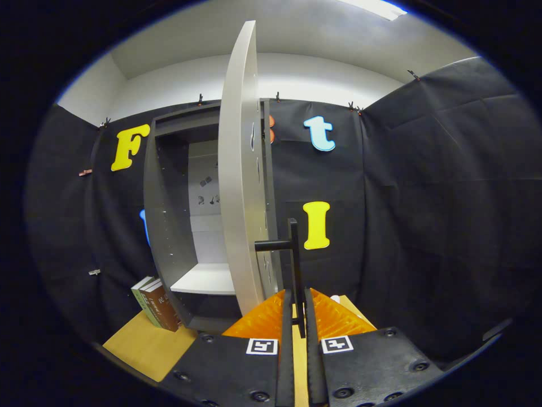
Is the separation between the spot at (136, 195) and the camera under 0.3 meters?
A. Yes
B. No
B
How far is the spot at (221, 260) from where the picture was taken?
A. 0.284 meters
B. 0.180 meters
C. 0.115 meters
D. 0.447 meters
D
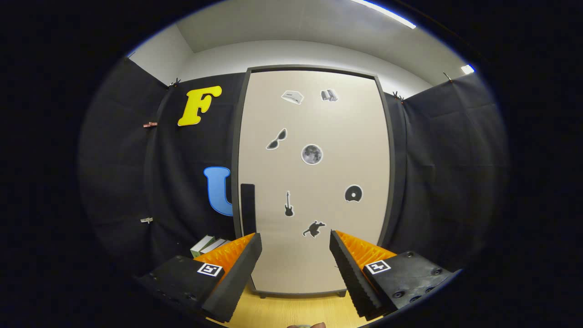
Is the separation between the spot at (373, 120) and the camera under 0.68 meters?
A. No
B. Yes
B
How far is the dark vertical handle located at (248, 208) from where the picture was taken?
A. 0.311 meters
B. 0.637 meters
A
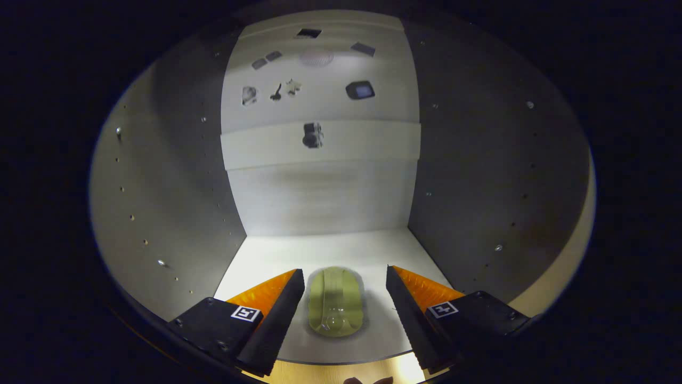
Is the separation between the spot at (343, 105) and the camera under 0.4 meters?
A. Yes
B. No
A
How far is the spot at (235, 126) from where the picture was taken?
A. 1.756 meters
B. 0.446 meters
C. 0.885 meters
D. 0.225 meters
D
